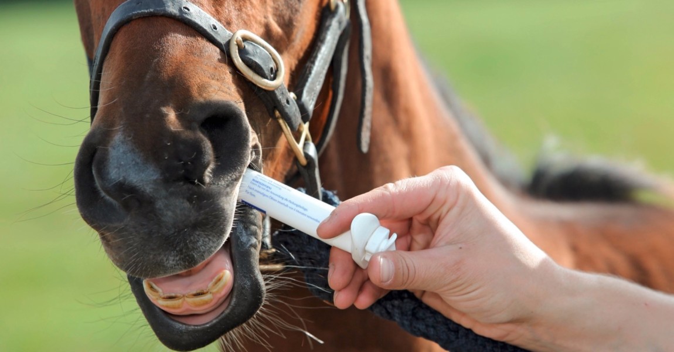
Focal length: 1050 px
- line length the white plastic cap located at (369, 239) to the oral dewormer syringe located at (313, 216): 1.6 inches.
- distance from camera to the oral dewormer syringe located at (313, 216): 26.7 inches.
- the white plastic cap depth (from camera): 26.2 inches.
